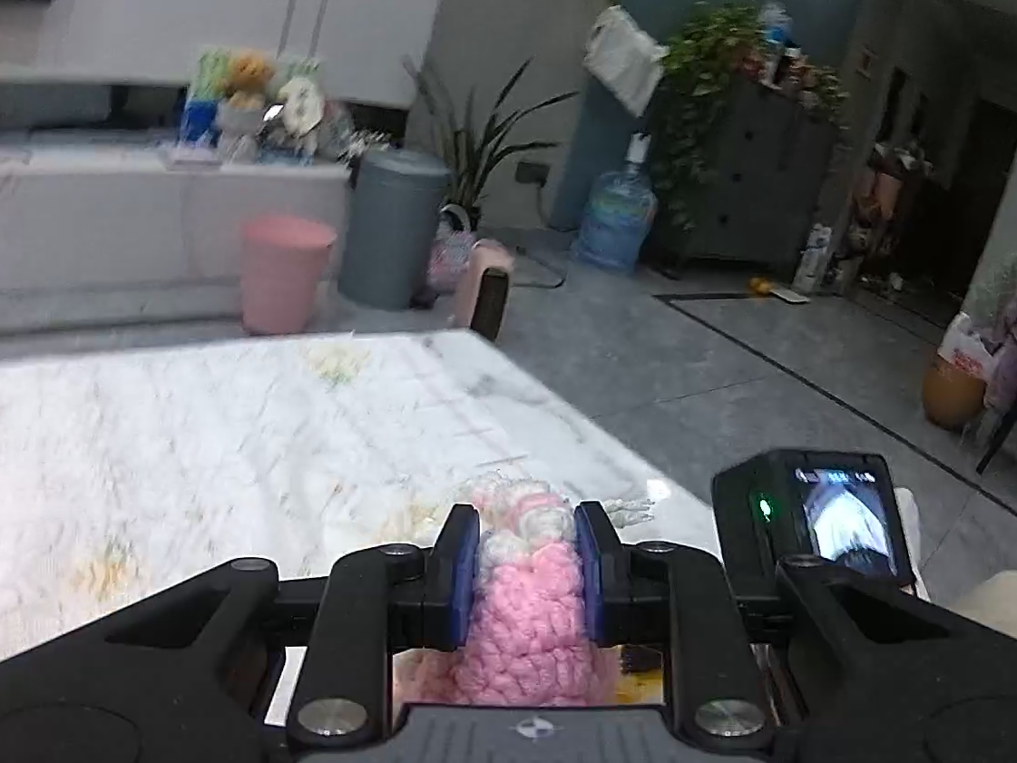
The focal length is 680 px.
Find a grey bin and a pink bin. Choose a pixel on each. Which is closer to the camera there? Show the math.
Grey bin: at (402, 188), depth ≈ 164.0 cm
Pink bin: at (286, 253), depth ≈ 135.6 cm
Depths: 135.6 < 164.0
Closer: pink bin
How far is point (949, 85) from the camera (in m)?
4.578
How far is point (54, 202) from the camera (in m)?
1.231
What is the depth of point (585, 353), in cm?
185.4
